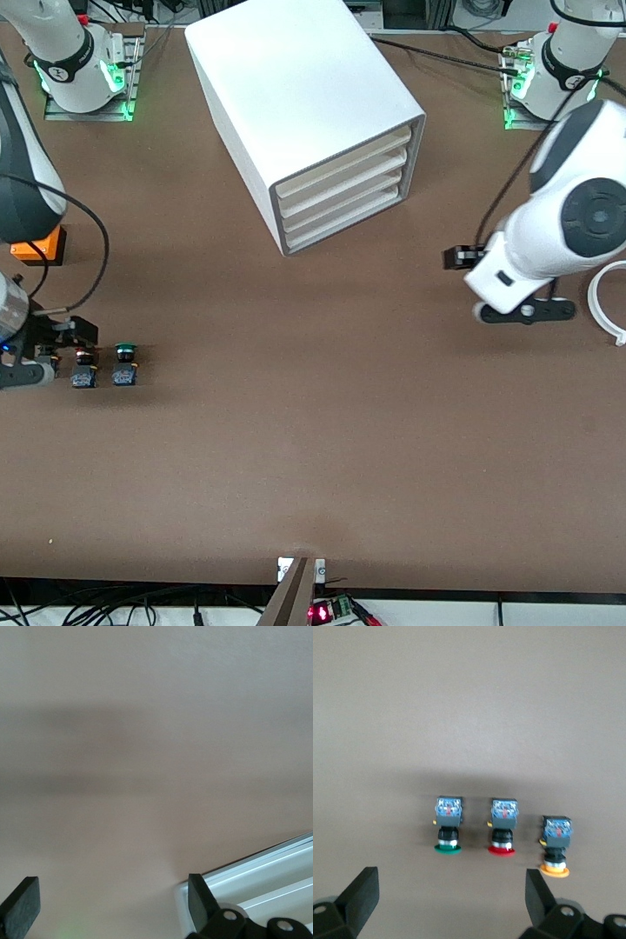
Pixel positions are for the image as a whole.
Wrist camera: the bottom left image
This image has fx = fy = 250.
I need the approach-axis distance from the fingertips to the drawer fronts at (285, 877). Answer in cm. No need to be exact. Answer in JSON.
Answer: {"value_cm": 25}
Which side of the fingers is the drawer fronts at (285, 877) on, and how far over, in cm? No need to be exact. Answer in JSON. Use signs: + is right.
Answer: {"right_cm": 27}
